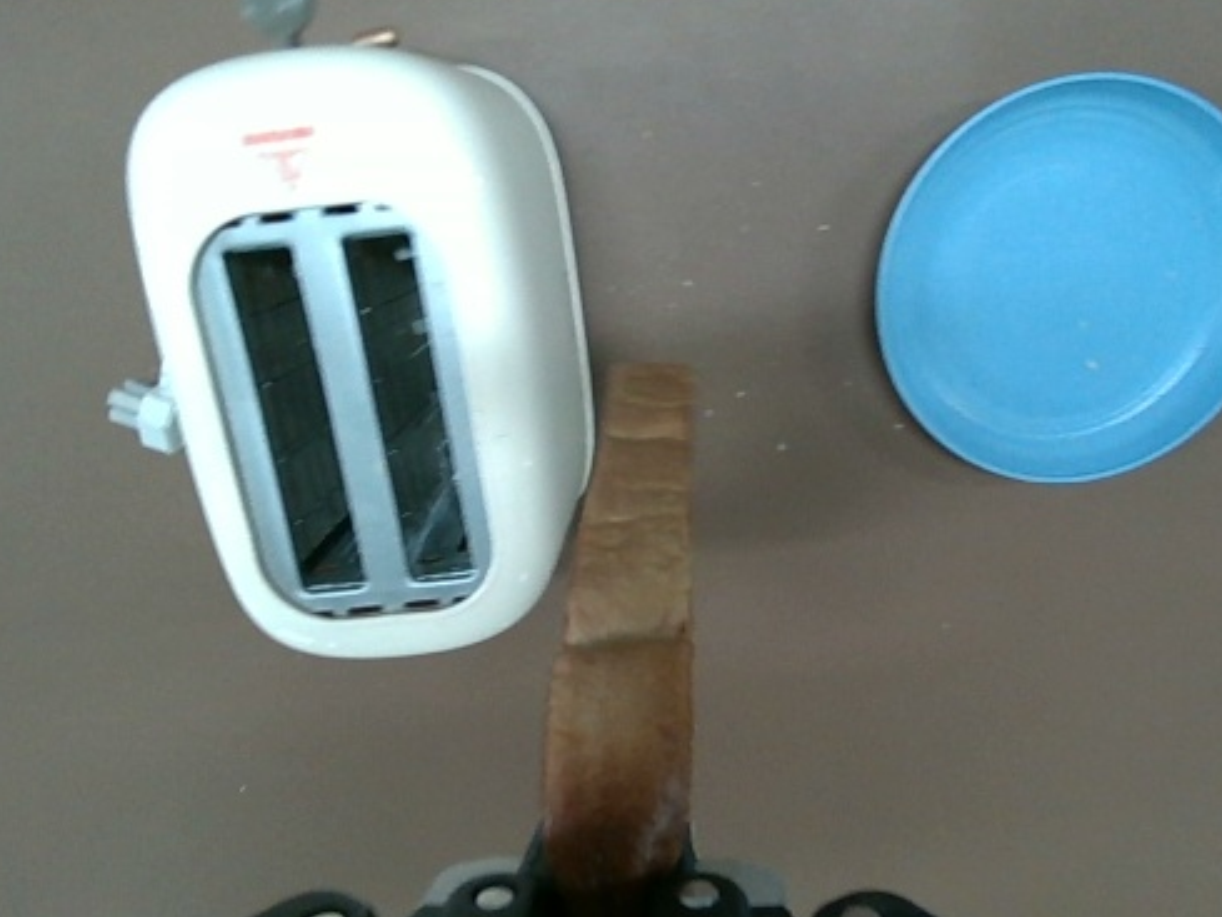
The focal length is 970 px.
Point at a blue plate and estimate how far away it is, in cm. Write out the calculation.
Pixel: (1080, 273)
Endpoints: (945, 141), (1215, 412)
Apparent span = sqrt((1215 - 945)^2 + (412 - 141)^2) = 383 px
Real span ≈ 19.7 cm
Depth = focal length * real span / apparent span = 970 * 19.7 / 383 = 49.9 cm
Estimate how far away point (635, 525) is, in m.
0.16
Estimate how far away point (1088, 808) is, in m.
0.58
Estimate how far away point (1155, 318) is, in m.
0.49
